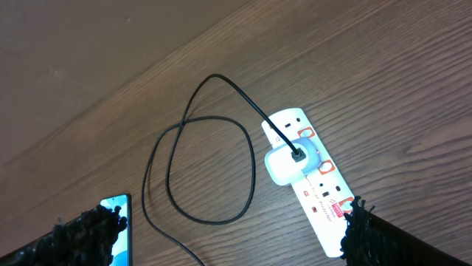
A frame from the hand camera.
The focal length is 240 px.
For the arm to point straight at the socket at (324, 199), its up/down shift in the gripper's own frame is 5 in down.
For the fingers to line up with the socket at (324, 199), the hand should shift 5 in right.
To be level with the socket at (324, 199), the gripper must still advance 7 in.
